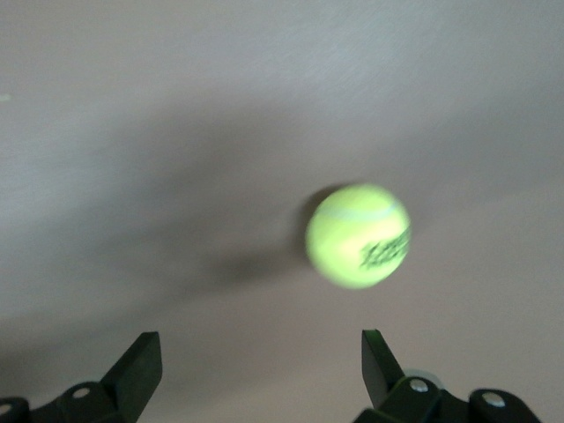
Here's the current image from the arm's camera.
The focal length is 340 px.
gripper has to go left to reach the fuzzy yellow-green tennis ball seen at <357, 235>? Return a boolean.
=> false
